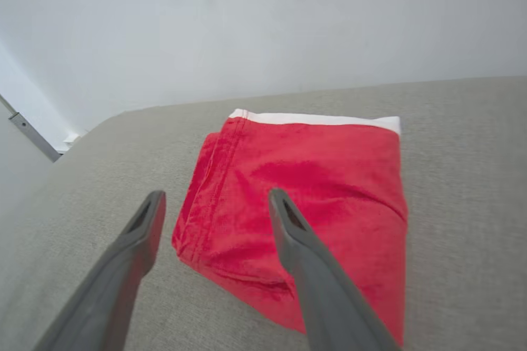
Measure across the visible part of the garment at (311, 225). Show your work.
Real size: about 16.1 cm
Edges: (178, 219), (406, 230)
Size in pixels = sqrt((406 - 178)^2 + (230 - 219)^2) = 228 px
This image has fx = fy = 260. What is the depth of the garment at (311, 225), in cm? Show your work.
Distance = focal length * real size / size in pixels = 260 * 16.1 / 228 = 18.4 cm
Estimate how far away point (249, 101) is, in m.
0.427
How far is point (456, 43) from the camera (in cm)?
38.0
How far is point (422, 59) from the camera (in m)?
0.416
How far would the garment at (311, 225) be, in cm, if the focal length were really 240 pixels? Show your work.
Distance = focal length * real size / size in pixels = 240 * 16.1 / 228 = 16.9 cm
